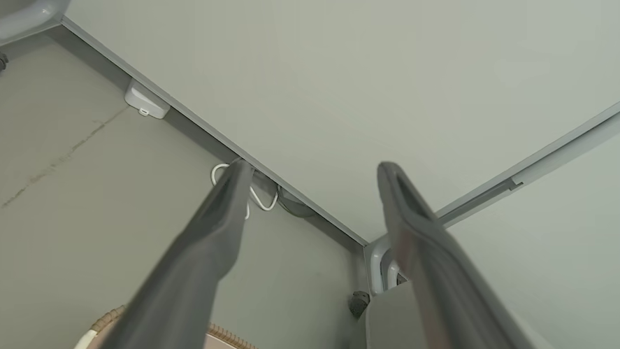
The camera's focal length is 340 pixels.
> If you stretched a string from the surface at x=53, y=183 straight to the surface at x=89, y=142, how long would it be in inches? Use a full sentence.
The vector from the surface at x=53, y=183 to the surface at x=89, y=142 has a length of 4.4 inches.
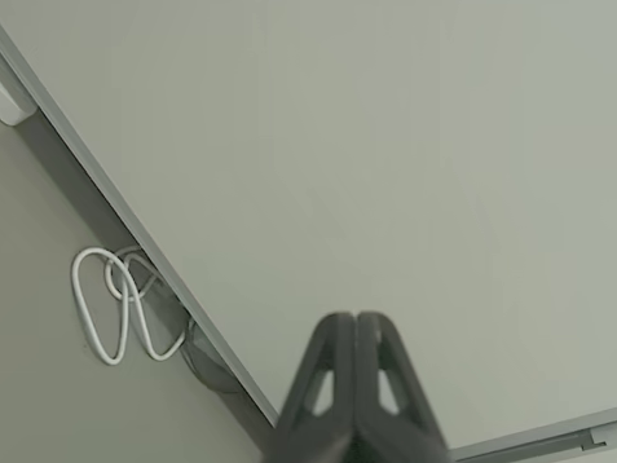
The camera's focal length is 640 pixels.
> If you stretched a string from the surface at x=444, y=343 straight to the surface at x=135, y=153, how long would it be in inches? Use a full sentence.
The vector from the surface at x=444, y=343 to the surface at x=135, y=153 has a length of 17.5 inches.
